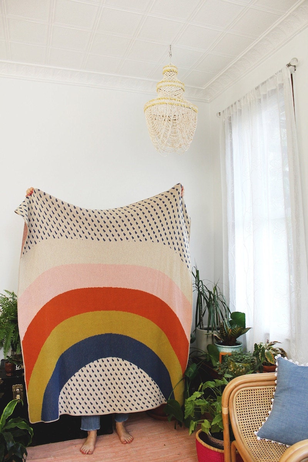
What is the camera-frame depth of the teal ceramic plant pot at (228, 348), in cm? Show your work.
Edge pixels: (217, 349), (242, 346)
Physical span across the line of sight ≈ 17.0 cm
Apparent span = √((242 - 217)² + (349 - 346)²) = 25 px
Focal length ≈ 360 px
Distance from the camera = focal length · physical span / apparent span = 360 · 17.0 / 25 = 244.8 cm
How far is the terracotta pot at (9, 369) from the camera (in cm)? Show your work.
Edge pixels: (9, 361), (9, 376)
Physical span across the line of sight ≈ 9.7 cm
Apparent span = 376 - 361 = 15 px
Distance from the camera = focal length · physical span / apparent span = 360 · 9.7 / 15 = 232.8 cm
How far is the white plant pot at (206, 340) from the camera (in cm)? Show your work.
Edge pixels: (205, 327), (205, 352)
Physical span across the line of sight ≈ 19.0 cm
Apparent span = 352 - 327 = 25 px
Distance from the camera = focal length · physical span / apparent span = 360 · 19.0 / 25 = 273.6 cm
